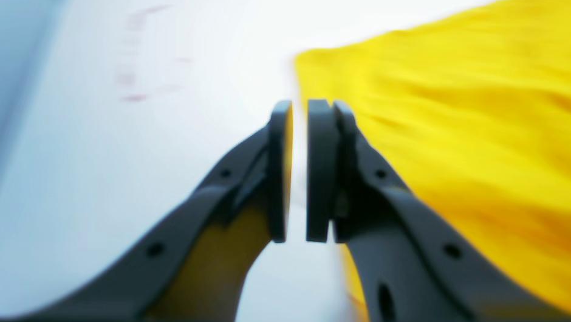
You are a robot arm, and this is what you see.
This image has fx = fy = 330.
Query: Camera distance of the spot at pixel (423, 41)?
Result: Roughly 26.8 centimeters.
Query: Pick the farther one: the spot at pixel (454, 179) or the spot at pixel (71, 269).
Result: The farther one is the spot at pixel (71, 269).
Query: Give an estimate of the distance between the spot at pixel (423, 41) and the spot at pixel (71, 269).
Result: Roughly 36.0 centimeters.
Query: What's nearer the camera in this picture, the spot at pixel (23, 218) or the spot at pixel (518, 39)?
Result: Should be the spot at pixel (518, 39).
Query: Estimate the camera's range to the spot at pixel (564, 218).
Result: Its depth is about 18.3 centimeters.
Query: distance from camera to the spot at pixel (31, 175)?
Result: The depth is 37.4 centimeters.
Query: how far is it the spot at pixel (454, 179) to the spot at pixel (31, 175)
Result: 41.8 centimeters or so.
